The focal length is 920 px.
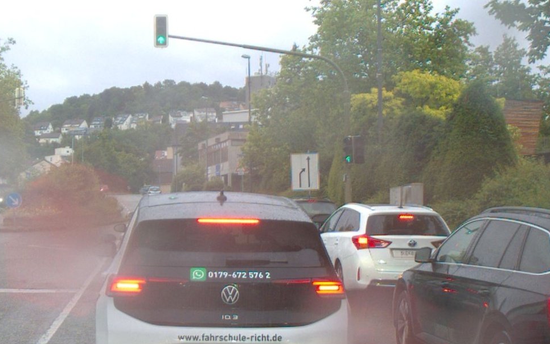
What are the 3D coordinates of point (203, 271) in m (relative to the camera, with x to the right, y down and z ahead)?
(-0.45, 0.60, 5.78)

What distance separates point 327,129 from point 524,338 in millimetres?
38599

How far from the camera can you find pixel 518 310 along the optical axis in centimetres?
632

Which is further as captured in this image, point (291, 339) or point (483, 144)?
point (483, 144)

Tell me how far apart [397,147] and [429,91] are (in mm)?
19530

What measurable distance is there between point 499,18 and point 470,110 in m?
11.0

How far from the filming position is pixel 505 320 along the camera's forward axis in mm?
6641

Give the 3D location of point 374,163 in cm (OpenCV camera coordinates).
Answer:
(345, -28, 3246)

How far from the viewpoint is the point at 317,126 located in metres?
46.8

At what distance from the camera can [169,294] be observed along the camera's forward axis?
18.9 feet

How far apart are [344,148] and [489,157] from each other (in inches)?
407

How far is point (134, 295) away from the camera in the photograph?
5.82 m

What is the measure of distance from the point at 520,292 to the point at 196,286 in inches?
85.6

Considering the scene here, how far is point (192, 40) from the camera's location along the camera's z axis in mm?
29437

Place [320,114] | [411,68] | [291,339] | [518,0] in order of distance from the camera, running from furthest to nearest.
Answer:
[411,68] > [320,114] > [518,0] > [291,339]

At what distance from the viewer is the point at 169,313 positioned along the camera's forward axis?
5745mm

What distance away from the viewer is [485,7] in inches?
627

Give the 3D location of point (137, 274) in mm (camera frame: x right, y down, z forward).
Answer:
(-870, 621, 5757)

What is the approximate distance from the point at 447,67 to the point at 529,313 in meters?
52.1

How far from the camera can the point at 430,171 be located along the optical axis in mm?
28372

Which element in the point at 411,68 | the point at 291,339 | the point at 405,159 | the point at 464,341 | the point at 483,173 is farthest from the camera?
the point at 411,68

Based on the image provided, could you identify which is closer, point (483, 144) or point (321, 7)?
point (483, 144)

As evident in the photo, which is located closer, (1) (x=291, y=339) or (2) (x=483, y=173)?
(1) (x=291, y=339)
